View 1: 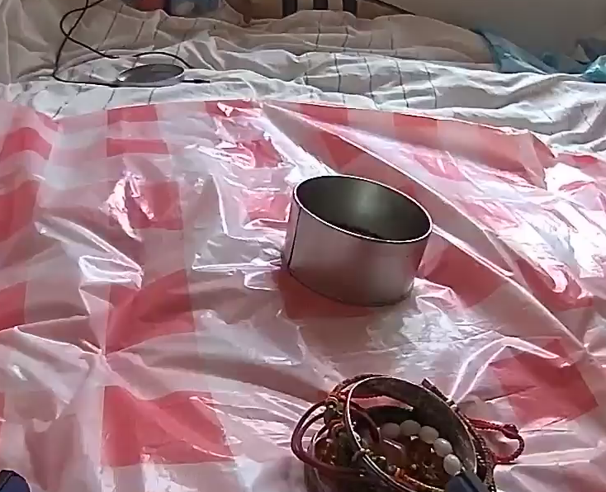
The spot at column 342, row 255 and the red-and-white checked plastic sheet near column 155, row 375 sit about 13.5 centimeters from each other.
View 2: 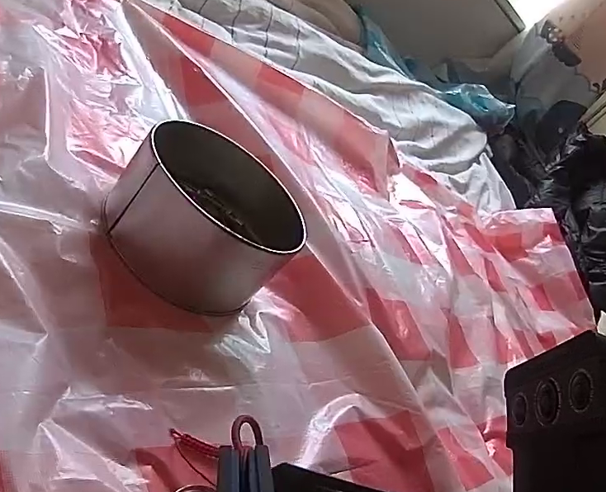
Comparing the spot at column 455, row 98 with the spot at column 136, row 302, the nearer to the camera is the spot at column 136, row 302.
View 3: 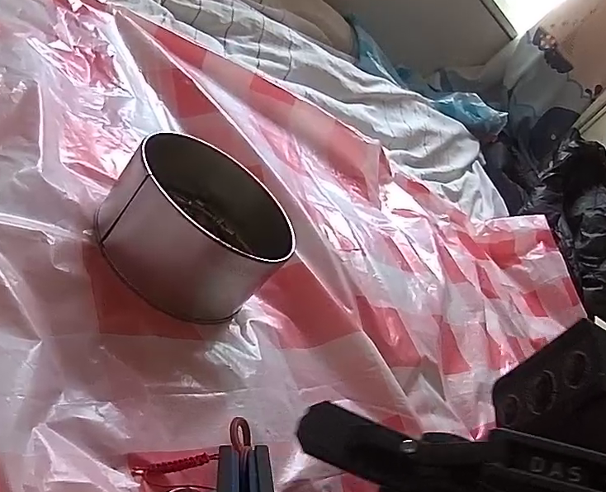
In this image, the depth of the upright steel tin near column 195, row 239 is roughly 22.3 centimeters.
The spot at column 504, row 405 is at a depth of 25.0 centimeters.
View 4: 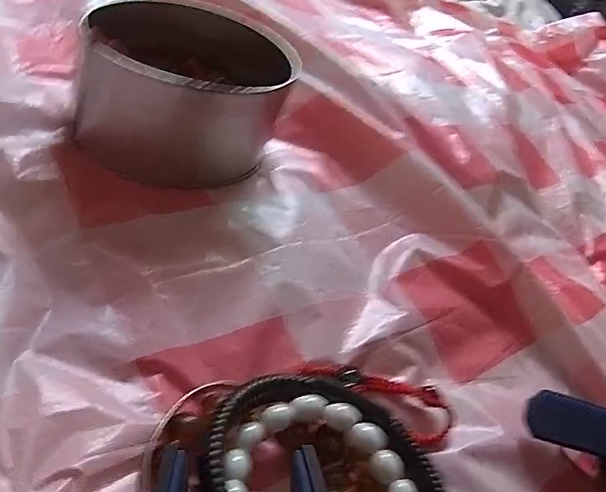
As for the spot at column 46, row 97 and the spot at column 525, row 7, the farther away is the spot at column 525, row 7.
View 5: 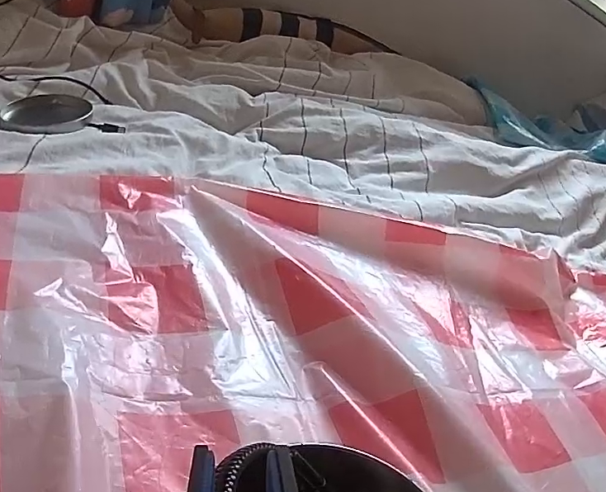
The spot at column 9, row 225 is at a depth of 28.3 centimeters.
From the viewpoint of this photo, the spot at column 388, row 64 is 93.3 centimeters away.
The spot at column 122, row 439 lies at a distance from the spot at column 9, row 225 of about 17.2 centimeters.
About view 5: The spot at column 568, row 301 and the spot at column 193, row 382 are 41.4 centimeters apart.
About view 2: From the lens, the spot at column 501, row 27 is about 135.4 centimeters away.
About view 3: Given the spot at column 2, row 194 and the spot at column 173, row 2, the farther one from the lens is the spot at column 173, row 2.
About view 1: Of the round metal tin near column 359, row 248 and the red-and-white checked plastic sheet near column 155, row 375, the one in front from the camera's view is the red-and-white checked plastic sheet.
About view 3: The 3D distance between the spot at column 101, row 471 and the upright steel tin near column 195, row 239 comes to 10.7 centimeters.
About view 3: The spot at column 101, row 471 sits 15.7 centimeters from the camera.
